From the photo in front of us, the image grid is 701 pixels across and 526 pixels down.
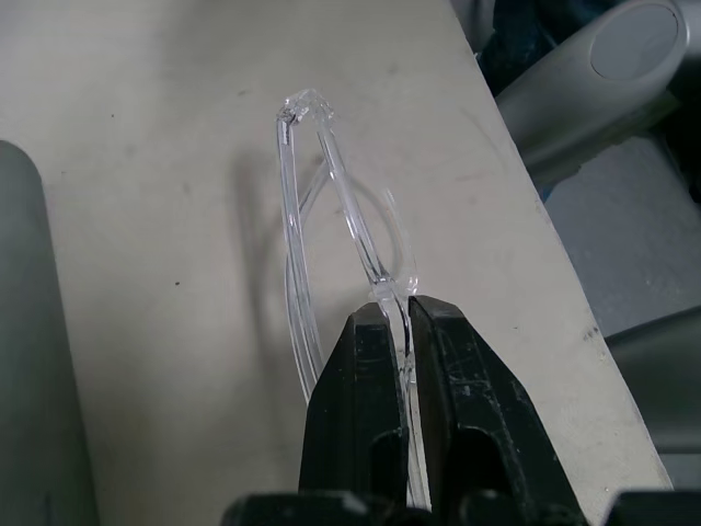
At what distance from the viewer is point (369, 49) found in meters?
0.151

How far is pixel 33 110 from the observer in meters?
0.143

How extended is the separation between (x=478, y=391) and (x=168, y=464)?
89mm

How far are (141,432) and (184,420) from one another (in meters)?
0.012

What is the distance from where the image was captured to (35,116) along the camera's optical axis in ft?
0.466

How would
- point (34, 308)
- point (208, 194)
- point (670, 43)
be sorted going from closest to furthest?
1. point (34, 308)
2. point (208, 194)
3. point (670, 43)

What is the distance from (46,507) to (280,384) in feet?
0.194

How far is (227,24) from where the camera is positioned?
6.00 inches

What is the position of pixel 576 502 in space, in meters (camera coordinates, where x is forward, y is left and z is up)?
(0.056, -0.029, -0.030)

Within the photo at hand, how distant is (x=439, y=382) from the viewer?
6.9 centimetres

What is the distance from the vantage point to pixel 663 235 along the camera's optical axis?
888 mm

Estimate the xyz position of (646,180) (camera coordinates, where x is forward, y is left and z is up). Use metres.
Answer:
(0.914, -0.634, 0.192)

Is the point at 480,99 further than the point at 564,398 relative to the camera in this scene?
Yes

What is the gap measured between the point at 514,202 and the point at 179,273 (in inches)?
4.15

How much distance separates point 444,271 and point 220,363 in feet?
0.230

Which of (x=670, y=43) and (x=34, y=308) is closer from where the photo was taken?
(x=34, y=308)

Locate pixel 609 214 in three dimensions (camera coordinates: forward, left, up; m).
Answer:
(0.890, -0.538, 0.115)

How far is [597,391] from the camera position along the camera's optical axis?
121 millimetres

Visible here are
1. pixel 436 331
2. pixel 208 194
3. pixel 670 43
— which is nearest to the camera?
pixel 436 331

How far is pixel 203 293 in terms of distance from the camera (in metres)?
0.127

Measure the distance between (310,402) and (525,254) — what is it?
89mm

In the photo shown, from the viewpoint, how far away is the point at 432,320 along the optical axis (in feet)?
0.273

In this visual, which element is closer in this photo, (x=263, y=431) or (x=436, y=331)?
(x=436, y=331)
